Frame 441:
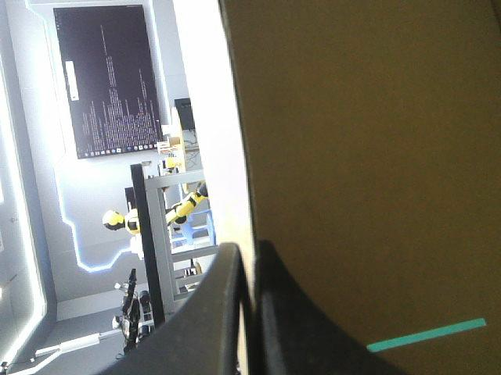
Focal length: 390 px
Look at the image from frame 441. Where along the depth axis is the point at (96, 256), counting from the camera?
556 centimetres
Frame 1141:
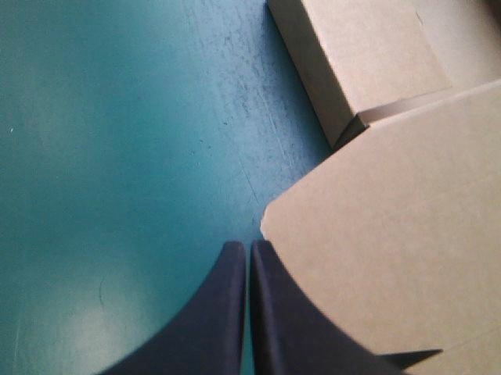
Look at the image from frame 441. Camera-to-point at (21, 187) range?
500 centimetres
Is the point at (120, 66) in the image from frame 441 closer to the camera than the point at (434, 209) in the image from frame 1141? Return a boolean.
false
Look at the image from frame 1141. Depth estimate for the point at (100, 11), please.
42 centimetres
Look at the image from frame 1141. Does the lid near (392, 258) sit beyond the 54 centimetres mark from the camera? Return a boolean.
false
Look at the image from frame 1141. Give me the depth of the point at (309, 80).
37 centimetres
